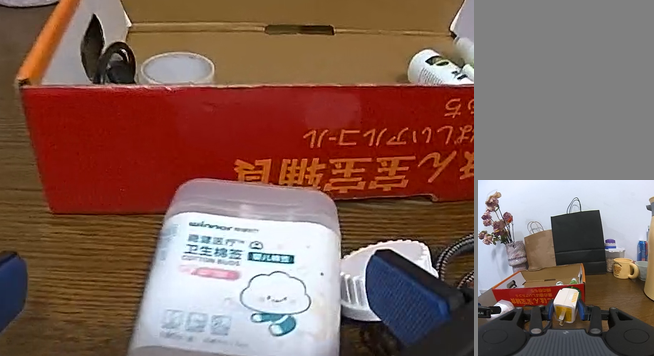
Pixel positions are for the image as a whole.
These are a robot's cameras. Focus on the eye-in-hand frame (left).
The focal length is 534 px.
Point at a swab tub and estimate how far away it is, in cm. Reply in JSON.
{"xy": [240, 293], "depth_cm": 15.9}
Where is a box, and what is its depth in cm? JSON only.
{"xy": [332, 139], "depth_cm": 23.0}
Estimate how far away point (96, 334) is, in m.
0.20
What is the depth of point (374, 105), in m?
0.22
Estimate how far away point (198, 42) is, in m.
0.43
